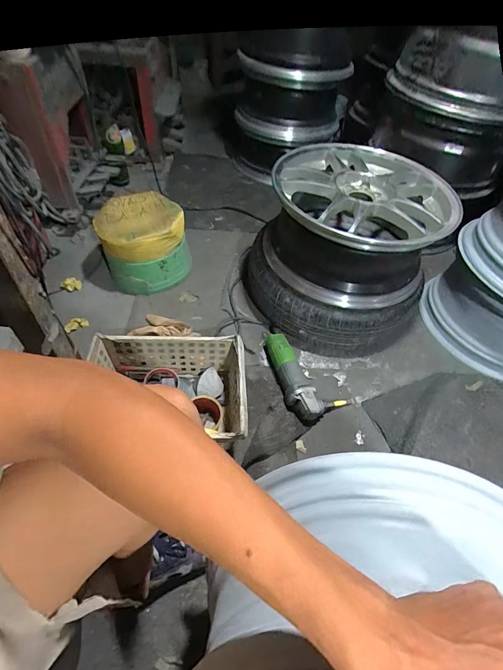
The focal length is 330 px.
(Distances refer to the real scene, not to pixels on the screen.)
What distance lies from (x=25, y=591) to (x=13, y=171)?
852 mm

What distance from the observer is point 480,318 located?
0.934m

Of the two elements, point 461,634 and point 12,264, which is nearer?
point 461,634

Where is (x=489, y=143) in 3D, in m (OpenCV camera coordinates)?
(0.709, -0.572, 0.984)

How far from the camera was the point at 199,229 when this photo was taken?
128.4cm

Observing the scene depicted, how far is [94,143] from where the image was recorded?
1228 mm

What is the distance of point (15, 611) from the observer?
0.944 ft

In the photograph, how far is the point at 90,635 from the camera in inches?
20.27

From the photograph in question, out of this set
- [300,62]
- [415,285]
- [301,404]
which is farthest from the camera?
[300,62]

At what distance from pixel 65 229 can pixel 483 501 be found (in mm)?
1356

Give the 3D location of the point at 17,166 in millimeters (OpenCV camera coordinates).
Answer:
(-549, -397, 778)

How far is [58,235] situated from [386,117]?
1199mm

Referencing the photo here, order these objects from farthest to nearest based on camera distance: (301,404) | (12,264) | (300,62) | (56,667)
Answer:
(300,62)
(301,404)
(12,264)
(56,667)

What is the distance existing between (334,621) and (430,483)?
0.230 m

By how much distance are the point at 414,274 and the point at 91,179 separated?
3.912 feet

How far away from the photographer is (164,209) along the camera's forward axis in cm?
99.1

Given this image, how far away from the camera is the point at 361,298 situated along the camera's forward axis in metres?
0.861

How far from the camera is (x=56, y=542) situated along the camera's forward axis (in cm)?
28.1

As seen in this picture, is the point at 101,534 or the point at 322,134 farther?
the point at 322,134

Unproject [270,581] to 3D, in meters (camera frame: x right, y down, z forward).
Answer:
(0.010, 0.132, 0.177)

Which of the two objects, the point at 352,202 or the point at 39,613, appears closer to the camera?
the point at 39,613

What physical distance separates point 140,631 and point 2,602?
35.2cm

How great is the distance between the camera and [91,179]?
1280 mm
